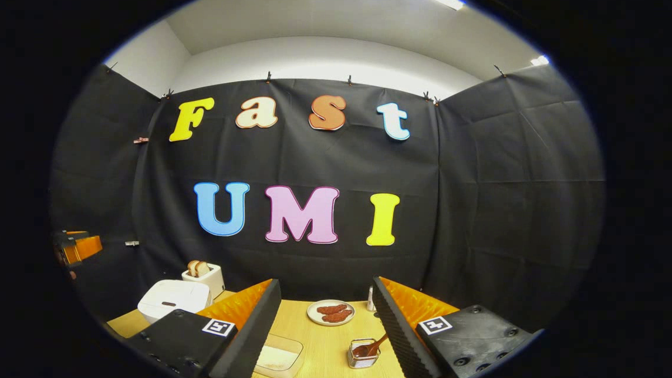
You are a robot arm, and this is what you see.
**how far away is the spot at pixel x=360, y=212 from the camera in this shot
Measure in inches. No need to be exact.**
37 in

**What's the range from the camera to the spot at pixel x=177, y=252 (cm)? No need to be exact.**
73 cm

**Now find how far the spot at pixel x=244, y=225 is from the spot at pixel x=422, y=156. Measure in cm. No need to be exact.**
114 cm

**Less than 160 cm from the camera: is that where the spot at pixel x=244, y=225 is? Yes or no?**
Yes

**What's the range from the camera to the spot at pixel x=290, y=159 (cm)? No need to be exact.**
93 cm

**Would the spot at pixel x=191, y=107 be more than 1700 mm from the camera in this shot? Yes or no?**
No

